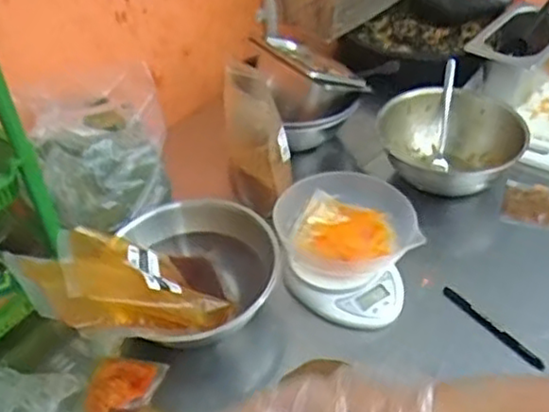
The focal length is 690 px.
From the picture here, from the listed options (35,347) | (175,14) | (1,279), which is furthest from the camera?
(175,14)

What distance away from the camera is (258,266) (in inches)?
31.49

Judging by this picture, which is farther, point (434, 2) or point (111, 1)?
point (434, 2)

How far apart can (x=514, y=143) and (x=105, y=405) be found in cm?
60.2

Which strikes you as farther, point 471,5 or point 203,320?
point 471,5

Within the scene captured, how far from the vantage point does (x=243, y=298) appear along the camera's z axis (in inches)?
30.41

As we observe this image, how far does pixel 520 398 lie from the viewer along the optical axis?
36.4 centimetres

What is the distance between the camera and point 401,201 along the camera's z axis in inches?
31.66

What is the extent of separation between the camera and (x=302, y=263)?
75.5 cm

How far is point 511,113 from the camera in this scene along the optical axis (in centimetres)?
88.8

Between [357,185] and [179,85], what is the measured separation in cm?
40.5

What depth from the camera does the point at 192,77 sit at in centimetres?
111.3

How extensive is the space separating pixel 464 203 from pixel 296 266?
261mm

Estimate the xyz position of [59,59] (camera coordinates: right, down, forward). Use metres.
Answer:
(-0.271, -0.185, 0.876)

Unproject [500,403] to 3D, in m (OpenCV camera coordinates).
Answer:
(0.119, 0.104, 0.362)

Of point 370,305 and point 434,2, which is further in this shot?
point 434,2

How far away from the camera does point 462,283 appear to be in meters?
0.78

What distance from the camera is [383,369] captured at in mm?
738

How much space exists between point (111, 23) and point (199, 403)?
506mm

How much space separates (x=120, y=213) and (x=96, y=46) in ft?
0.90

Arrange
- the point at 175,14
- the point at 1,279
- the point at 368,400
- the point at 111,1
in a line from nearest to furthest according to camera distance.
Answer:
the point at 368,400 → the point at 1,279 → the point at 111,1 → the point at 175,14

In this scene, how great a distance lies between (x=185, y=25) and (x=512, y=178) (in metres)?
0.53

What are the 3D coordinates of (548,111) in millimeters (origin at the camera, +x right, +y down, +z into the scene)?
(401, -138, 1001)
